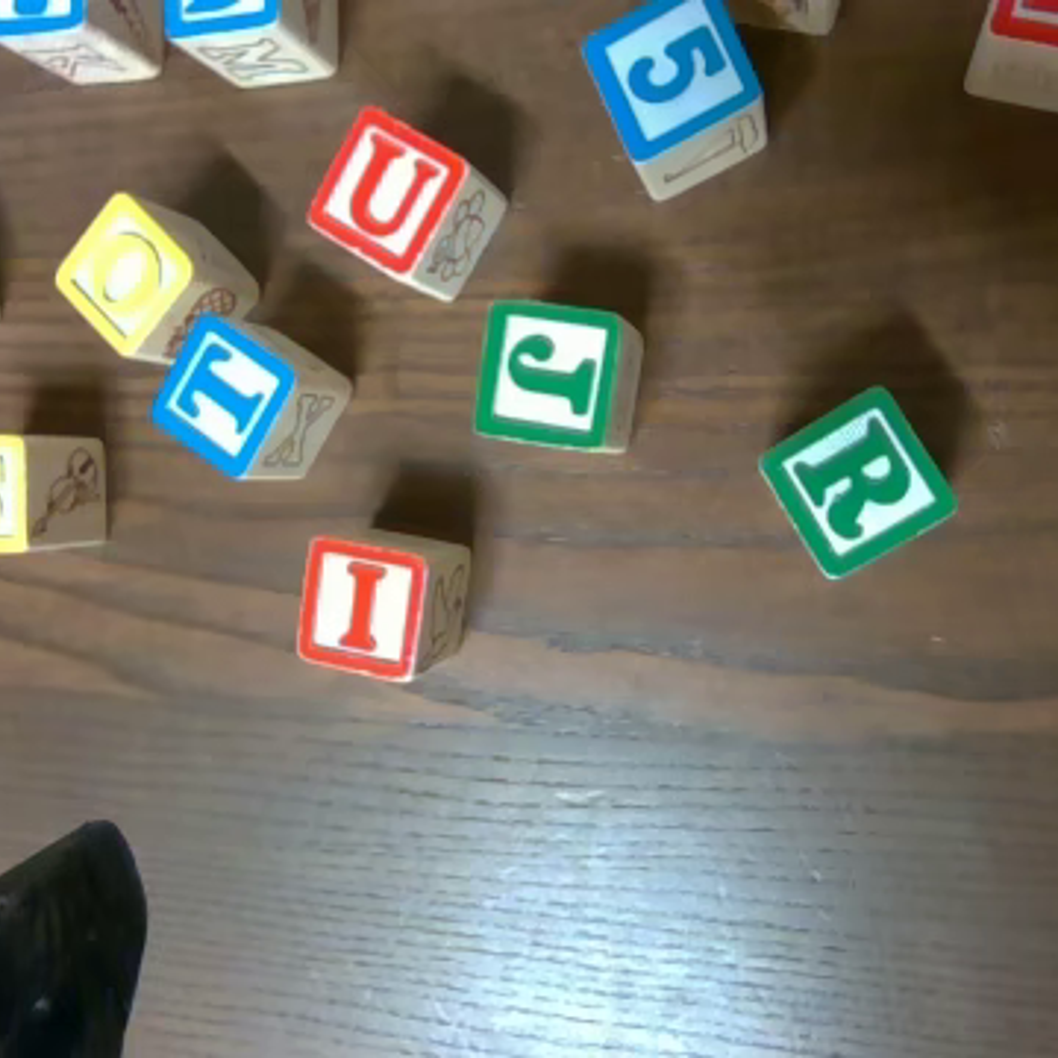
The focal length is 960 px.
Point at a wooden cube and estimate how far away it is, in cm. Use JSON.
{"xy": [389, 577], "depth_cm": 21.8}
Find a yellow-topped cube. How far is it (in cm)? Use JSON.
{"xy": [16, 486], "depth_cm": 24.0}
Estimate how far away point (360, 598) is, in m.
0.22
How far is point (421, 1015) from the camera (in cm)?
25.5
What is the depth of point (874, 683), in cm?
22.4
